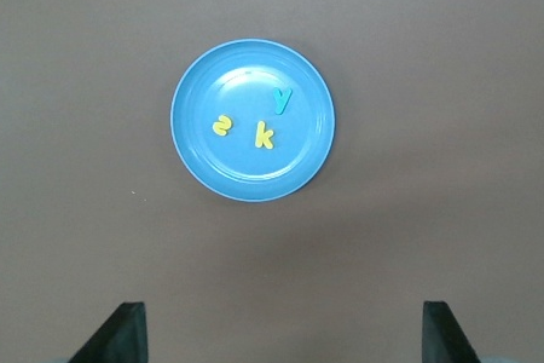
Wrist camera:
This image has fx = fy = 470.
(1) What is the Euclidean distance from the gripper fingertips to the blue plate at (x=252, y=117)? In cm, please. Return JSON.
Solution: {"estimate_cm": 43.0}
